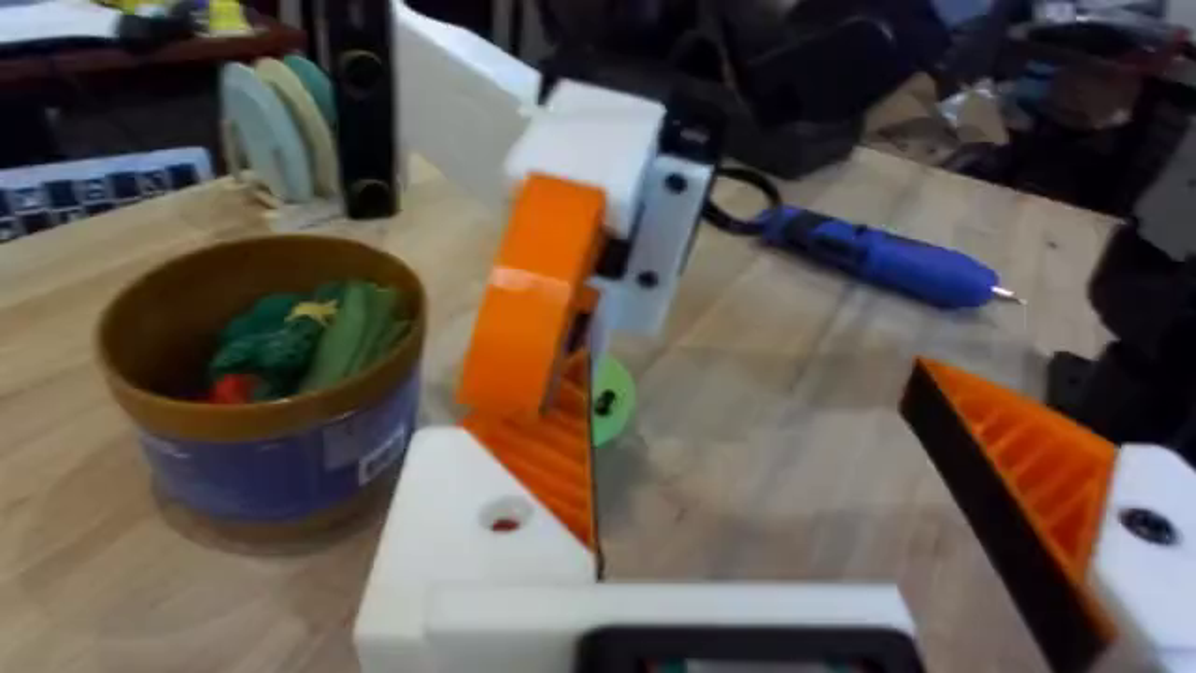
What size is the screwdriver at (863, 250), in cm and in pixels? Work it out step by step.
Physical size ≈ 24.4 cm
Endpoints: (759, 216), (1023, 304)
Size in pixels = √((1023 − 759)² + (304 − 216)²) = 278 px
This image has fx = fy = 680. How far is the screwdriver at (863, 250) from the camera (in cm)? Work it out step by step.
Depth = focal length × physical size ÷ size in pixels = 680 × 24.4 ÷ 278 = 59.7 cm
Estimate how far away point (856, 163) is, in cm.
85.5
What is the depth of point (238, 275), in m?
0.360
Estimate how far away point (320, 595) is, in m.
0.304
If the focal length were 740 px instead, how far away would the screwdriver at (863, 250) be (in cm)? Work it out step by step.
Depth = focal length × physical size ÷ size in pixels = 740 × 24.4 ÷ 278 = 64.9 cm
